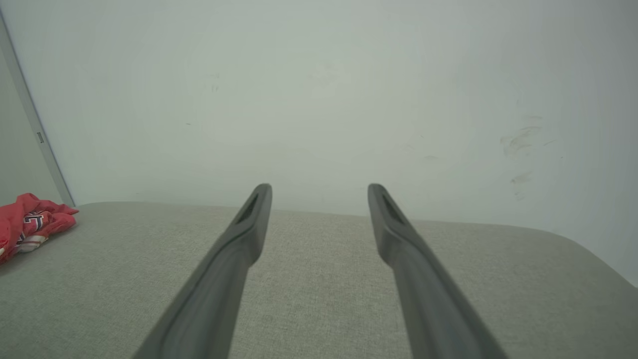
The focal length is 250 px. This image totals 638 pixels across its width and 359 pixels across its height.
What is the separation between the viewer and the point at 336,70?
56.1cm

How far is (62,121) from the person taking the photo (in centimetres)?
77.7

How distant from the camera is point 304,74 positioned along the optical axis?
578 millimetres

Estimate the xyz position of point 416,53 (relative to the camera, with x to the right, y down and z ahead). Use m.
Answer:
(0.213, -0.268, 0.518)

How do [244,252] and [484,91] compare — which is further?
[484,91]

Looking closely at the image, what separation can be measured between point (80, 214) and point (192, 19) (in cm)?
53.5

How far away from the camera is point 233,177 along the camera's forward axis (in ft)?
2.353

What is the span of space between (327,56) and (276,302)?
1.672 feet

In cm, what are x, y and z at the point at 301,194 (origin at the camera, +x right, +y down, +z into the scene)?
(-4.7, 4.8, 69.3)

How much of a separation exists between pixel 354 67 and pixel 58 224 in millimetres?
678

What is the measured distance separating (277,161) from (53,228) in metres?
0.474

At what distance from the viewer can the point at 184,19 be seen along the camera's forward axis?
589 millimetres

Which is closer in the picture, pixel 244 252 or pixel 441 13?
pixel 244 252

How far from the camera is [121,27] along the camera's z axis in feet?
2.056

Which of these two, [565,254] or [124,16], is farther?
[124,16]

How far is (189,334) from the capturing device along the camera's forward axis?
5.4cm

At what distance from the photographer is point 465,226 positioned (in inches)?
17.01

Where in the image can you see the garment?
(30, 221)
